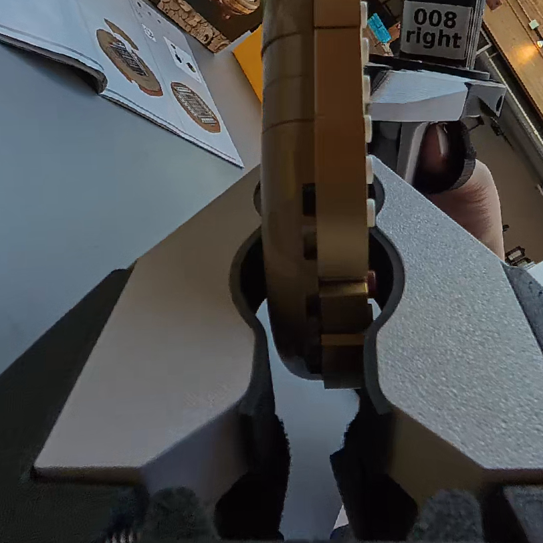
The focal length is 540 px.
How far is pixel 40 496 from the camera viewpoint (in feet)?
0.223

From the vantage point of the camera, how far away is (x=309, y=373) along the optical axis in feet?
0.338

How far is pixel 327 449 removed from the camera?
0.385 metres

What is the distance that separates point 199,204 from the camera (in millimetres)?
400

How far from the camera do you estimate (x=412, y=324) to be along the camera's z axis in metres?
0.083

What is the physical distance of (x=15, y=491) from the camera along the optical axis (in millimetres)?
69

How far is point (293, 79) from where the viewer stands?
86mm

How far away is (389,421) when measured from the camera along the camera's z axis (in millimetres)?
72
